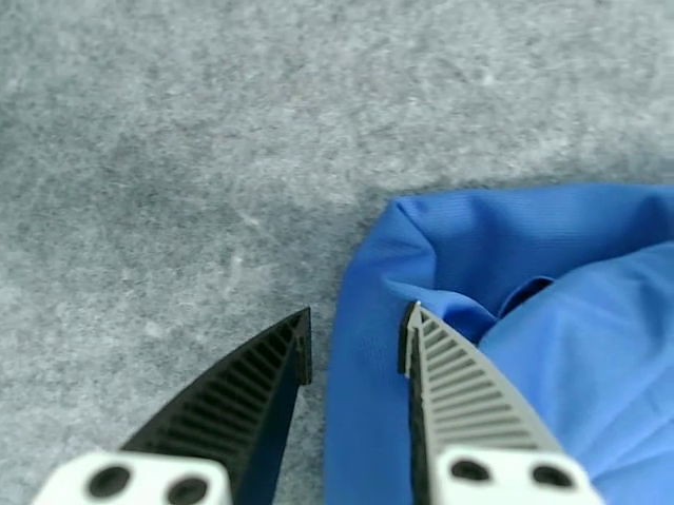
<question>What's the camera's distance to the surface at (266, 383)? Report lengths in centimeters. A rough figure will do. Leave out the unit.</question>
<answer>10</answer>
<question>How far is the surface at (59, 192) away from the surface at (152, 394)? Report lengths in centimeters. A rough figure will do. Leave out the unit.</question>
<answer>8</answer>
<question>Say the depth of the surface at (605, 231). Report lengths in centimeters. A rough figure will do. Leave out the unit.</question>
<answer>16</answer>
<question>How far is the surface at (59, 192) from me, looking through this camera? Report lengths in centimeters. A rough figure will do. Leave out the unit.</question>
<answer>17</answer>
<question>For this image, determine the depth of the surface at (152, 394). Report lengths in centimeters. A rough figure will do. Leave out the unit.</question>
<answer>18</answer>
<question>The surface at (170, 447): more than 5.1cm from the lens or not? Answer yes or no.</question>
<answer>Yes</answer>
<question>Identify the one closer to the camera: the surface at (132, 451) or the surface at (628, 311).</question>
<answer>surface at (132, 451)</answer>
<question>I need the actual distance from the surface at (628, 311) to the surface at (132, 451), not the on-screen one. Report lengths in centimeters. A rough figure will do. Leave out the unit.</question>
<answer>12</answer>
